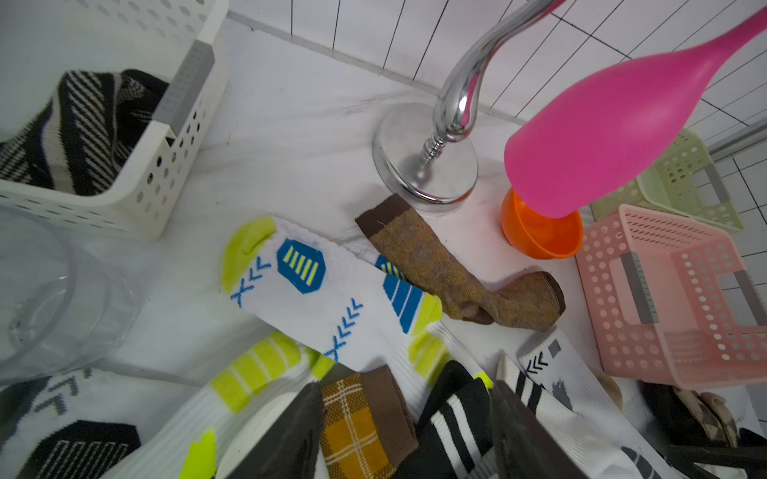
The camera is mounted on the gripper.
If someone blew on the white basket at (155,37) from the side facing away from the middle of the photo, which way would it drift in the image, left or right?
Right.

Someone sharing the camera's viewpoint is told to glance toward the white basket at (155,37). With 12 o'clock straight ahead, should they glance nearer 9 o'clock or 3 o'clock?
9 o'clock.

